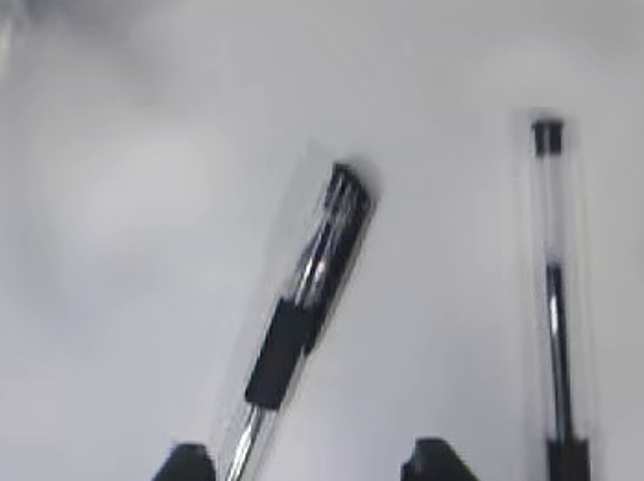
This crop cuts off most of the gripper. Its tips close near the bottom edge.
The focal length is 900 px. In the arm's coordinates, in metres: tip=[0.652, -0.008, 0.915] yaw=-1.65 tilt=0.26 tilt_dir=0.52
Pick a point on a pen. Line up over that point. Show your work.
Pen: at (312, 286)
Going straight down, the gripper lands at: (361, 282)
Offset right in the picture: about -0.012 m
Offset up in the picture: about 0.000 m
Picture right, in the arm's axes = (cos(yaw), sin(yaw)) = (cos(-1.65), sin(-1.65)) = (-0.079, -0.997)
Picture up, in the arm's axes = (-sin(yaw), cos(yaw)) = (0.997, -0.079)
Move = offset right * picture right + offset up * picture up = -0.012 * (-0.079, -0.997) + 0.000 * (0.997, -0.079) = (0.001, 0.012) m
Goal = tip + move = (0.652, -0.008) + (0.001, 0.012) = (0.653, 0.004) m
Distance to move = sqrt(0.001^2 + 0.012^2) = 0.012 m
Lined up before moving (within 0.02 m)? 0.012 < 0.02, so yes
